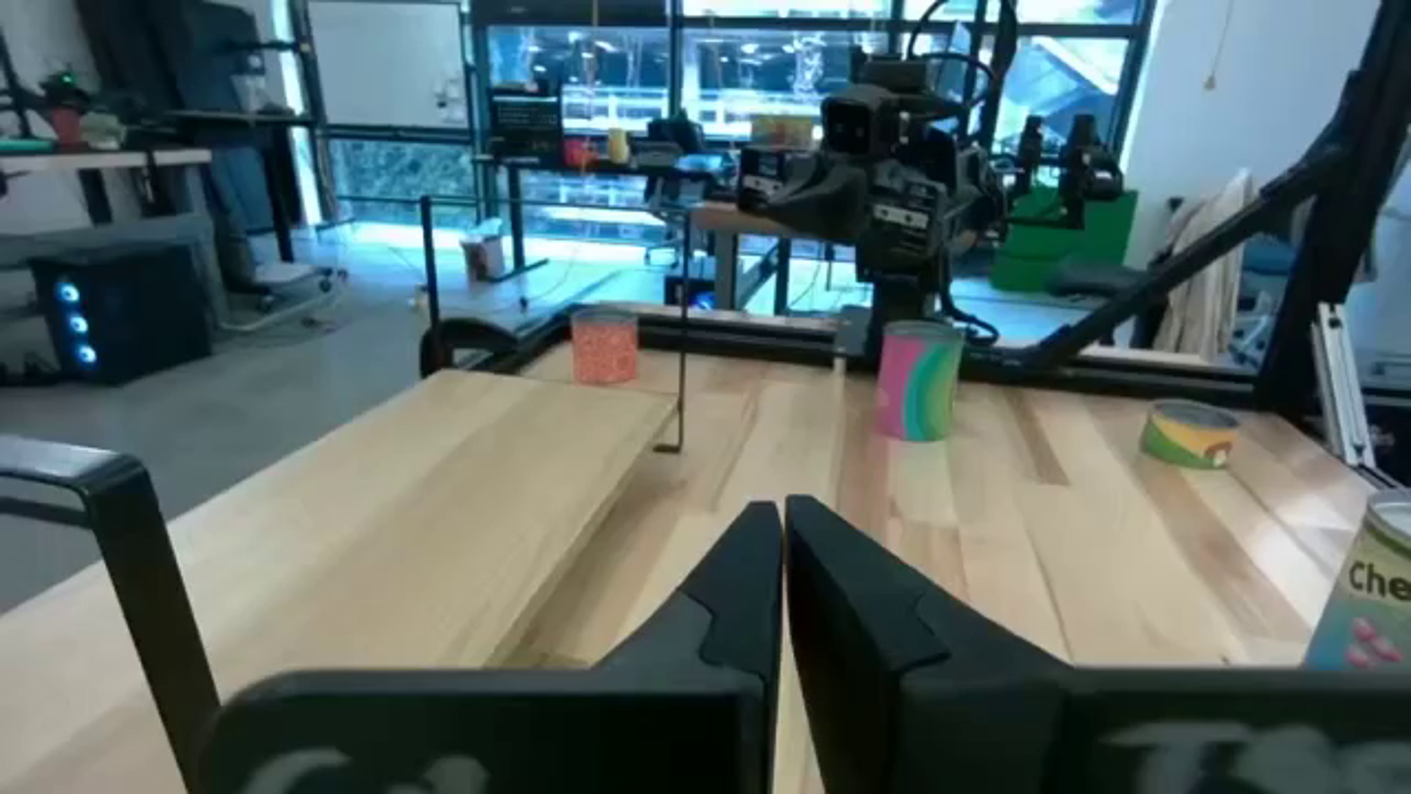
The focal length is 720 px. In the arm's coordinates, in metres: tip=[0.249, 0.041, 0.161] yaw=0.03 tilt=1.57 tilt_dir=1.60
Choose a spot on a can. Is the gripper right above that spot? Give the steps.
Can: at (1363, 627)
Going straight down, the gripper lands: below the picture
Offset right in the picture ≈ 0.274 m
Offset up in the picture ≈ 0.154 m
Picture right, in the arm's axes = (cos(yaw), sin(yaw)) = (cos(0.03), sin(0.03)) = (1.000, 0.030)
Picture up, in the arm's axes = (-sin(yaw), cos(yaw)) = (-0.030, 1.000)
Move = offset right * picture right + offset up * picture up = 0.274 * (1.000, 0.030) + 0.154 * (-0.030, 1.000) = (0.269, 0.162) m
New position = tip + move = (0.249, 0.041) + (0.269, 0.162) = (0.518, 0.203) m
Length of the move = sqrt(0.269^2 + 0.162^2) = 0.314 m
Lined up (within 0.02 m)? 0.314 >= 0.02, so no
